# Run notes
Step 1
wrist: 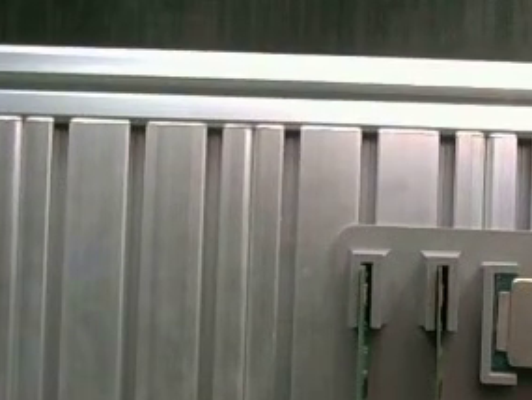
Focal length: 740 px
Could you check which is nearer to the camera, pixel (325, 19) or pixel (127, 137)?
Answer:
Pixel (127, 137).
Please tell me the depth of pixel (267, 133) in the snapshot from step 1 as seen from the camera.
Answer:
About 0.388 m.
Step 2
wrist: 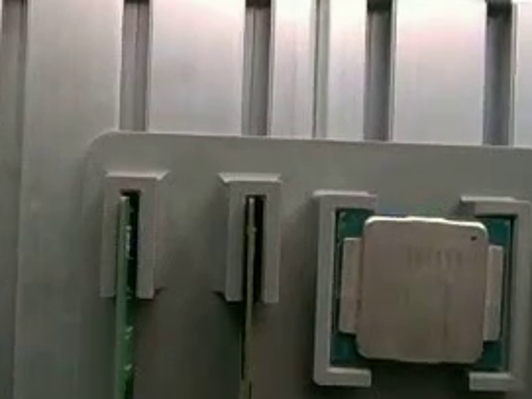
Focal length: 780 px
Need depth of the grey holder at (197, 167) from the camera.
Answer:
About 0.247 m.
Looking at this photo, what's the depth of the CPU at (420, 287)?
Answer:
About 0.238 m.
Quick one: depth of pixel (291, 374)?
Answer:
About 0.247 m.
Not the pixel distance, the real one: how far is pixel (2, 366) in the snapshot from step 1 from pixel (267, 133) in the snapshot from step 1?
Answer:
About 0.181 m.
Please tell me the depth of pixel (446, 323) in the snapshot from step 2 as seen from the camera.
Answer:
About 0.239 m.
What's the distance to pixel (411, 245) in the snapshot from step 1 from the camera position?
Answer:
About 0.364 m.
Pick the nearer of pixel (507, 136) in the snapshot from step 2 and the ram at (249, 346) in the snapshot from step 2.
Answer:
The ram at (249, 346) in the snapshot from step 2.
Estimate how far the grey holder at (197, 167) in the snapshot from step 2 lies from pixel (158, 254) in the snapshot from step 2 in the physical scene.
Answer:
About 0.030 m.
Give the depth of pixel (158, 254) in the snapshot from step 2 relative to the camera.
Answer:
About 0.244 m.
